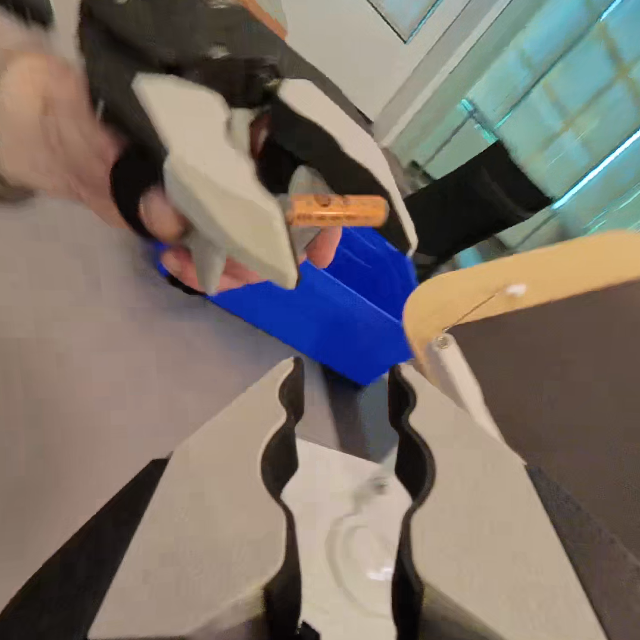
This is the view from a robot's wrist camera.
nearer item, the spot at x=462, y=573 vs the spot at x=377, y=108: the spot at x=462, y=573
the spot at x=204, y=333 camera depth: 462 millimetres
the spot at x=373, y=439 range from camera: 518 millimetres
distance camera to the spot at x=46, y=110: 254 millimetres
